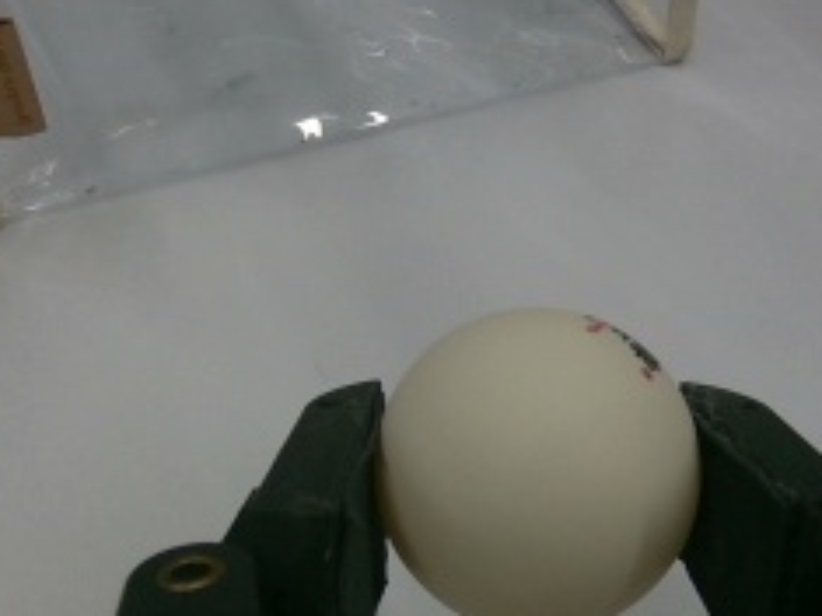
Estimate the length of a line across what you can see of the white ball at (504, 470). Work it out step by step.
True size ≈ 3.5 cm
Edges: (379, 470), (697, 470)
Apparent size = 697 − 379 = 318 px
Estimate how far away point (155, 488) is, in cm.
17.4
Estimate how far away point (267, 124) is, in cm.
24.1
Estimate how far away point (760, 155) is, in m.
0.26
